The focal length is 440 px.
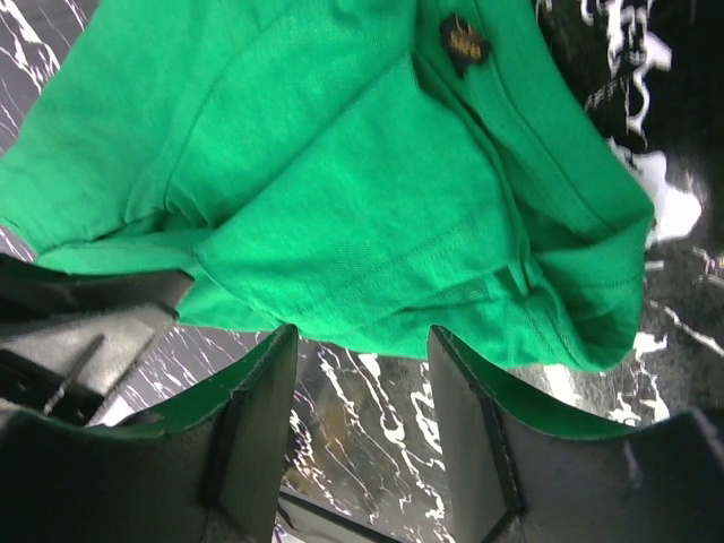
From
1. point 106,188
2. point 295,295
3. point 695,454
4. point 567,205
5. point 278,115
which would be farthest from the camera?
point 106,188

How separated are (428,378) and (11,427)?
24.5 cm

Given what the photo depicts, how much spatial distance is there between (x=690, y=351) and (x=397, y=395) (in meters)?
0.171

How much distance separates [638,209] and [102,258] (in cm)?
42.1

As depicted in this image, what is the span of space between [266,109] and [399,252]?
3.45 inches

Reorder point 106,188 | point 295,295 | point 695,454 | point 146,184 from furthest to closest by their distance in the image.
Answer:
1. point 106,188
2. point 146,184
3. point 295,295
4. point 695,454

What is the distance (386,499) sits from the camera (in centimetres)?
41.1

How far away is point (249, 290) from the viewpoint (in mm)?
252

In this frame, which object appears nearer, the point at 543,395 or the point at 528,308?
the point at 543,395

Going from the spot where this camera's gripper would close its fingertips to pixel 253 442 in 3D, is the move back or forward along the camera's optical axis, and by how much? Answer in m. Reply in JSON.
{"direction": "back", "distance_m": 0.057}

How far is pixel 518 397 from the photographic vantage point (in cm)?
8.5

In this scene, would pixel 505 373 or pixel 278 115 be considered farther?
pixel 278 115

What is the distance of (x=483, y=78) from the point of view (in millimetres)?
142

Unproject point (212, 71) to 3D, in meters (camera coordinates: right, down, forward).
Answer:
(-0.070, -0.092, 0.199)

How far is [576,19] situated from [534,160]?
0.139 ft

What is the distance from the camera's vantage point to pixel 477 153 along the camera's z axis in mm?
154

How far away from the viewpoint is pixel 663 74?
0.402 feet

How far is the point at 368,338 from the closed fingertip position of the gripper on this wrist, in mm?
73

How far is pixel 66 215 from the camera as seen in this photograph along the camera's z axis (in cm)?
40.5

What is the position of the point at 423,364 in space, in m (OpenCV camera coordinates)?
(0.033, 0.052, 0.259)

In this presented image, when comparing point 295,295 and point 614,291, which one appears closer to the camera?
point 614,291

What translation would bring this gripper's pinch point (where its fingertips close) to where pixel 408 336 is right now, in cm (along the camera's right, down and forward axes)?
(2.1, 0.8, 5.6)

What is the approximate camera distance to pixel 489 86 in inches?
5.61

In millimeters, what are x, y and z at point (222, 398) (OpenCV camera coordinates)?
(-28, 24, 86)

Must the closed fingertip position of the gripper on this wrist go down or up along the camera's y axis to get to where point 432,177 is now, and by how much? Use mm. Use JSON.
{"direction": "up", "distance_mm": 57}

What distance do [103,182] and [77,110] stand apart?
2.22 inches

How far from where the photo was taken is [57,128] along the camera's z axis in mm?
311
